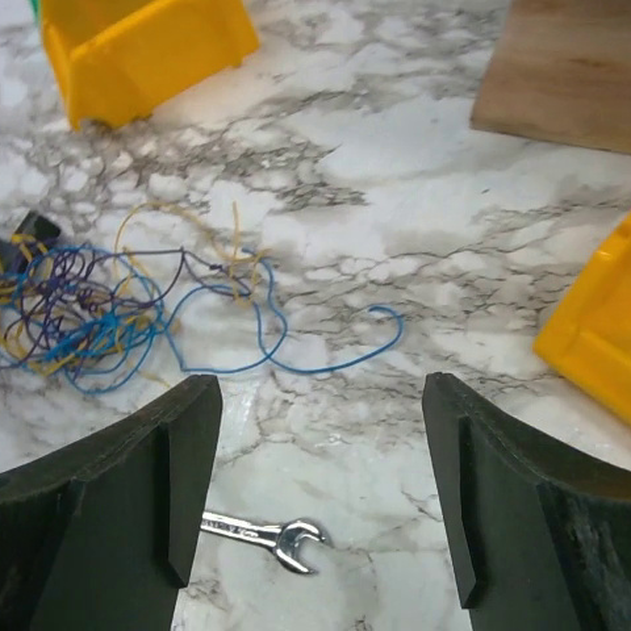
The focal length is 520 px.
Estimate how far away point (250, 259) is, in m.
0.368
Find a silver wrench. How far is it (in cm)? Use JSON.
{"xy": [278, 538], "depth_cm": 29.4}
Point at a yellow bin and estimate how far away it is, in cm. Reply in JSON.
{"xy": [122, 55], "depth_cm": 38.6}
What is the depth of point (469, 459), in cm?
9.9
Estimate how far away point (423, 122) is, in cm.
37.7
